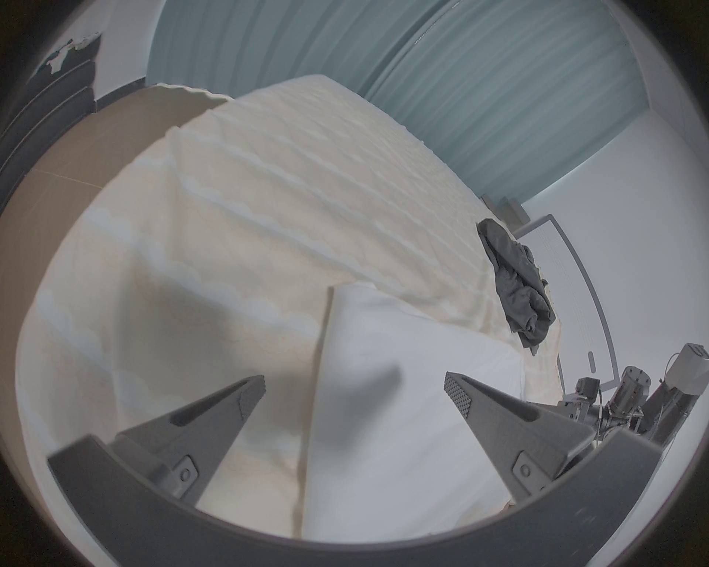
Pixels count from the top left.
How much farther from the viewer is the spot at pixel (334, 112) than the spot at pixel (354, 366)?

About 26.9 cm.

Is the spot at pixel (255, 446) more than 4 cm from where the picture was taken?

yes

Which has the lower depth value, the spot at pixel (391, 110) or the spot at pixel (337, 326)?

The spot at pixel (337, 326), I think.

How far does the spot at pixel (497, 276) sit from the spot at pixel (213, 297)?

Around 62.1 cm.

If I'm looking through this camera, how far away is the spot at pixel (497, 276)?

Around 47.0 cm.

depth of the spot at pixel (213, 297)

It's about 10.7 cm away.

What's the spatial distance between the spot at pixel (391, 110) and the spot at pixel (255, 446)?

My estimate is 152.3 cm.

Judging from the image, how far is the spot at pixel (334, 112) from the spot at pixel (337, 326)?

Approximately 52.5 cm.

